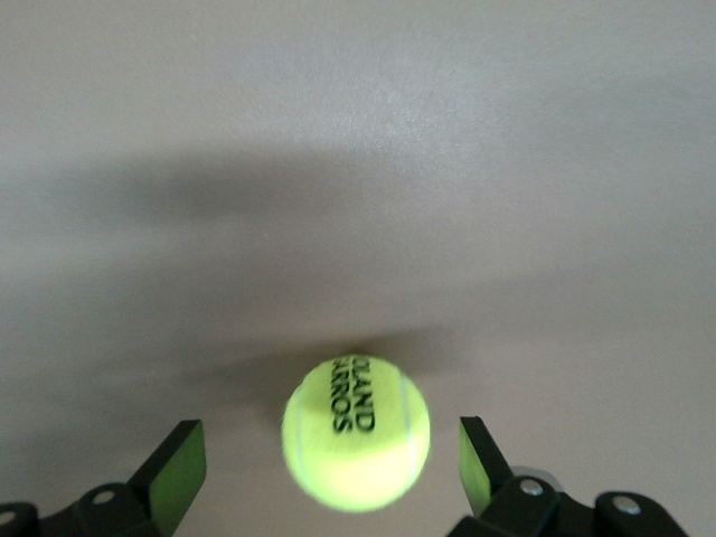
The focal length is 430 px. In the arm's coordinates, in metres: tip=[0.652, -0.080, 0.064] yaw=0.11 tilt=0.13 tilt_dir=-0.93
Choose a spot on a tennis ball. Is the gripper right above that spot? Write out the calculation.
Tennis ball: at (356, 420)
Going straight down, the gripper lands at: (332, 423)
Gap right in the picture ≈ 0.009 m
Gap up in the picture ≈ 0.000 m
Picture right, in the arm's axes = (cos(yaw), sin(yaw)) = (cos(0.11), sin(0.11)) = (0.994, 0.110)
Picture up, in the arm's axes = (-sin(yaw), cos(yaw)) = (-0.110, 0.994)
Move = gap right * picture right + gap up * picture up = 0.009 * (0.994, 0.110) + 0.000 * (-0.110, 0.994) = (0.009, 0.001) m
Goal = tip + move = (0.652, -0.080) + (0.009, 0.001) = (0.661, -0.079) m
Length of the move = sqrt(0.009^2 + 0.001^2) = 0.009 m
Lined up (within 0.02 m)? 0.009 < 0.02, so yes
